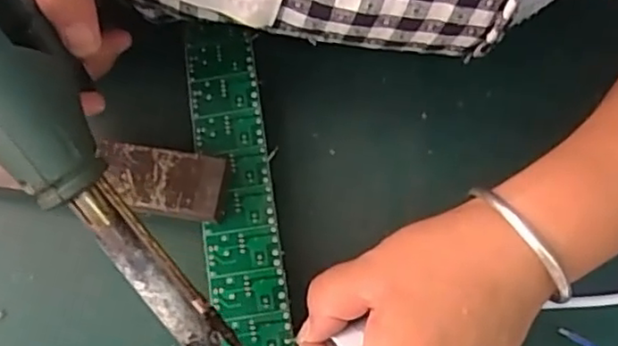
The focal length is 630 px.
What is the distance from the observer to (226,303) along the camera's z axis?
29.5cm

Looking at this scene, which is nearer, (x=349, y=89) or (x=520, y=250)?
(x=520, y=250)

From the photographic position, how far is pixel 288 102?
33.7cm

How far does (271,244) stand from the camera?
30.2 centimetres

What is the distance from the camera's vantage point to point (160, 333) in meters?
0.305

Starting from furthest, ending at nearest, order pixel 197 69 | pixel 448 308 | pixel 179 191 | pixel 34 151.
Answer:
1. pixel 197 69
2. pixel 179 191
3. pixel 448 308
4. pixel 34 151

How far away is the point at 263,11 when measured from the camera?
0.856 ft

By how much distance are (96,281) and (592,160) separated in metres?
0.234

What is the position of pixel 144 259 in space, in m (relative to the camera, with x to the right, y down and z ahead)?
(-0.062, 0.033, 0.239)

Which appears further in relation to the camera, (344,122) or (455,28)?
(344,122)

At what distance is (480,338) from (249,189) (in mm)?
129

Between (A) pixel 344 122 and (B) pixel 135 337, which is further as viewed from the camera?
(A) pixel 344 122

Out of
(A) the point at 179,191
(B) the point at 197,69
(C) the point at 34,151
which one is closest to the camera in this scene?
(C) the point at 34,151

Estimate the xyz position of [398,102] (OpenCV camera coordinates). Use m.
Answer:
(0.049, -0.038, 0.339)

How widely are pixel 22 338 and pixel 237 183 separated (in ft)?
0.412

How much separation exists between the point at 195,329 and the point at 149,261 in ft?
0.107

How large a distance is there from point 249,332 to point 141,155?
0.097 meters

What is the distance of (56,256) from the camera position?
1.035ft

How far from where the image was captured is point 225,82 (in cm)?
32.5

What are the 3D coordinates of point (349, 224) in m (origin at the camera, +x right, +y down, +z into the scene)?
(0.021, 0.026, 0.321)

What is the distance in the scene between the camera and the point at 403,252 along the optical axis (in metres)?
0.263

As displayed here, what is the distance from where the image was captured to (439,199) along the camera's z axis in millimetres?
325

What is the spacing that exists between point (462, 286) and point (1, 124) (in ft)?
0.577
